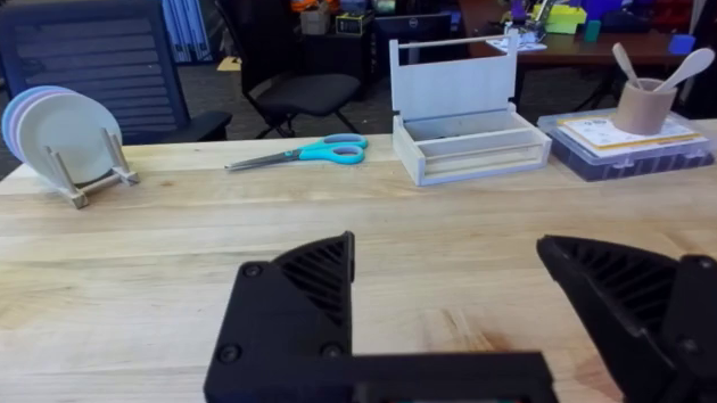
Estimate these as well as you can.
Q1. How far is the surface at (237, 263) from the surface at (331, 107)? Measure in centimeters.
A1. Roughly 155.1 centimeters.

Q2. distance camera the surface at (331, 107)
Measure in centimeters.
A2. Roughly 190.0 centimeters.

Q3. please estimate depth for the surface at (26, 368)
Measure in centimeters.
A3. Roughly 33.5 centimeters.

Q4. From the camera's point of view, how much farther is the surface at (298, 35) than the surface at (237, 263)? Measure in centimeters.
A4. Roughly 242.1 centimeters.

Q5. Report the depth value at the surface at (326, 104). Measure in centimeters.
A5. Roughly 190.1 centimeters.

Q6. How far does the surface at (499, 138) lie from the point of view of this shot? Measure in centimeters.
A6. Roughly 56.4 centimeters.

